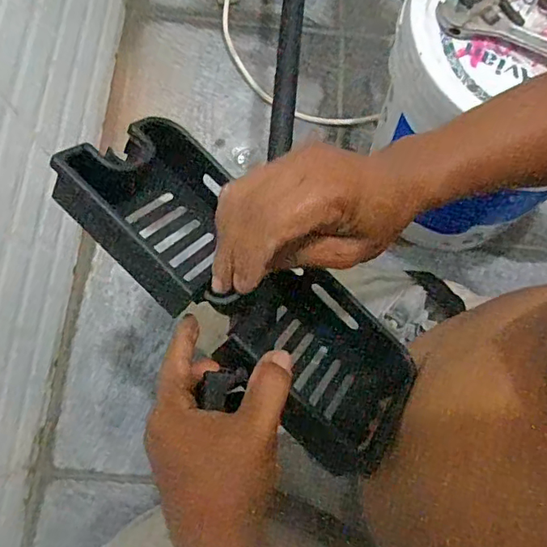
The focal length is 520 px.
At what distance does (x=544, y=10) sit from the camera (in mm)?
571

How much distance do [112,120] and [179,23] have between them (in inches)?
8.93

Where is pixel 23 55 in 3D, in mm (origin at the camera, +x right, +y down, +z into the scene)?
(-284, -248, 588)

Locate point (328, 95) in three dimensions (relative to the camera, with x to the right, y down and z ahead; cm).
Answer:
(10.0, -32.1, 93.2)

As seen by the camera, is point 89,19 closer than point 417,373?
No

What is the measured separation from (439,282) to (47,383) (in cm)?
54.2

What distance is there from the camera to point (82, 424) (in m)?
0.72

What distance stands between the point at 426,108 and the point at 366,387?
1.056 ft

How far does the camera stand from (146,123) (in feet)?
1.26

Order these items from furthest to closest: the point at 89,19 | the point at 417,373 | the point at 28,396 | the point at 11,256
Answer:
the point at 89,19 → the point at 28,396 → the point at 11,256 → the point at 417,373

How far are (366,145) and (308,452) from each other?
0.65 m

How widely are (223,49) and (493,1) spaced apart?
1.592 feet

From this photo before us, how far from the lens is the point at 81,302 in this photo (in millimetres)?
770

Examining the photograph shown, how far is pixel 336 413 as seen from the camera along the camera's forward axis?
37.1 cm

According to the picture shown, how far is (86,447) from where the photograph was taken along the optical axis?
0.71 meters

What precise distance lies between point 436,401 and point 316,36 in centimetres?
77.6

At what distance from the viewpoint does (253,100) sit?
0.89 metres

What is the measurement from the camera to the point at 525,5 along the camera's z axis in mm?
578

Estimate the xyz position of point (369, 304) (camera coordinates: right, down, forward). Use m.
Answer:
(0.098, 0.032, 0.529)

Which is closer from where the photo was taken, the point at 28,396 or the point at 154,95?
the point at 28,396

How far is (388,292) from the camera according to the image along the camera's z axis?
541mm

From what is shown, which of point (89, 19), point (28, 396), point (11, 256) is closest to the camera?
point (11, 256)

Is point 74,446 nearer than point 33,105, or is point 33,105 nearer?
point 33,105
